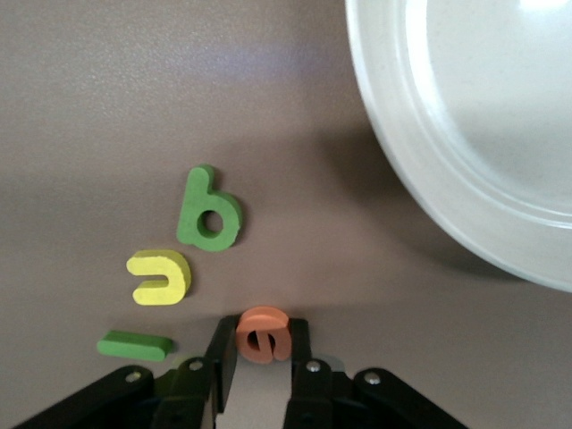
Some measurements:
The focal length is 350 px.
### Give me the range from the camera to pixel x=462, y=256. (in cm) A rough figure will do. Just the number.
14

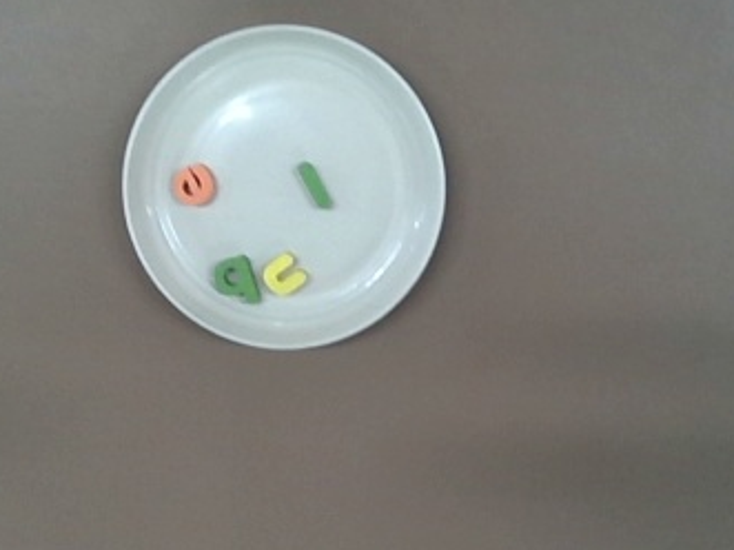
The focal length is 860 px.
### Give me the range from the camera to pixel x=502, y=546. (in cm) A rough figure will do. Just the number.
60

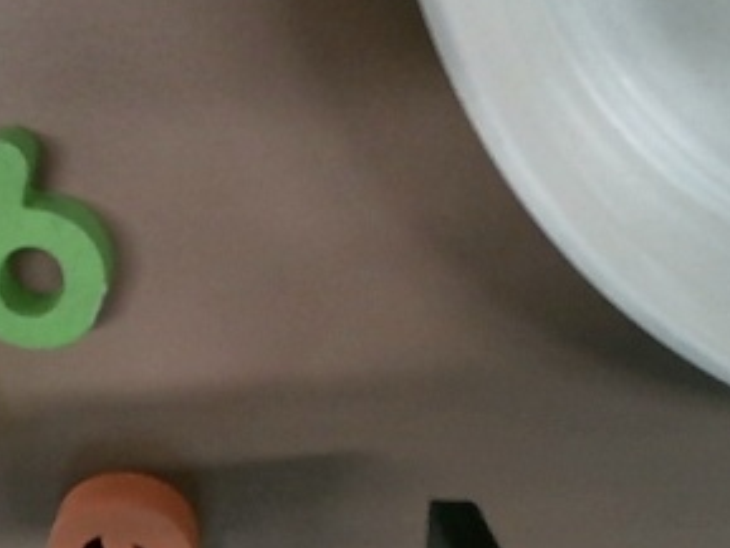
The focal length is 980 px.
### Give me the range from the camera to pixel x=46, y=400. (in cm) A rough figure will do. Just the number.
16

